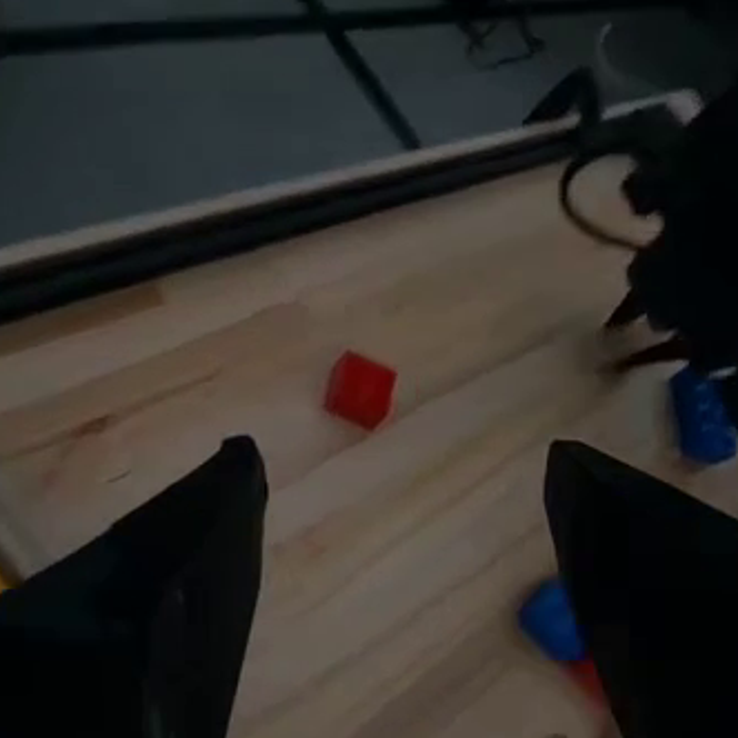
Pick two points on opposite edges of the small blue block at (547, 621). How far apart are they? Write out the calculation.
True span ≈ 3.8 cm
Opposite edges: (536, 589), (561, 660)
Span in pixels = √((561 − 536)² + (660 − 589)²) = 75 px
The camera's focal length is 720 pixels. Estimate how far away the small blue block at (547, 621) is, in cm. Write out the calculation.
Distance from the camera = focal length × true span ÷ span in pixels = 720 × 3.8 ÷ 75 = 36.5 cm
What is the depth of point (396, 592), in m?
0.37
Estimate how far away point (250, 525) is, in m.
0.09
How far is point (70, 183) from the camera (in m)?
1.42
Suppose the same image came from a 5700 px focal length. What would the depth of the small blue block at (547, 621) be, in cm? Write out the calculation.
Distance from the camera = focal length × true span ÷ span in pixels = 5700 × 3.8 ÷ 75 = 288.8 cm
